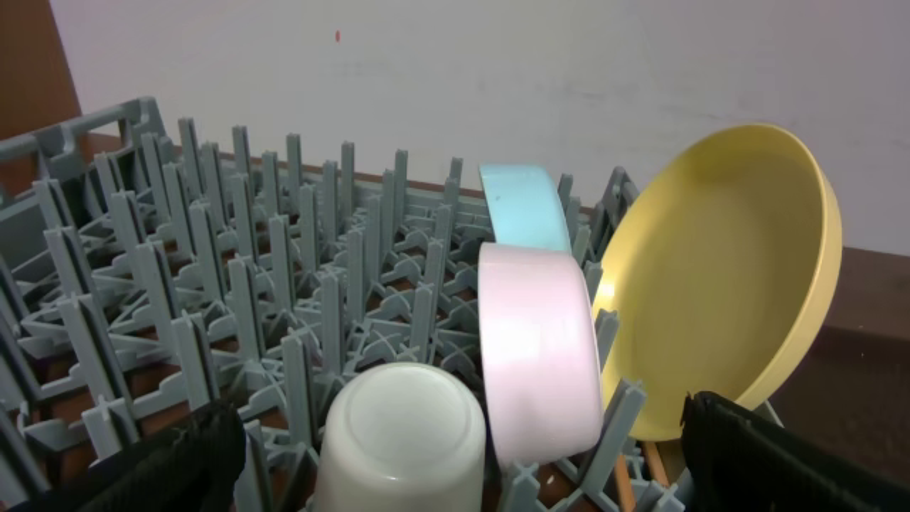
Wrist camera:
How far sideways must you move the gripper to be aligned with the round yellow plate located at (x=721, y=262)?
1. 6.0 in to the left 2. 6.0 in to the right
2
How far does the hand have to reach forward to get level with the round yellow plate located at (x=721, y=262)?
1. 19.2 in 2. 33.1 in 3. 11.2 in 4. 6.5 in
4
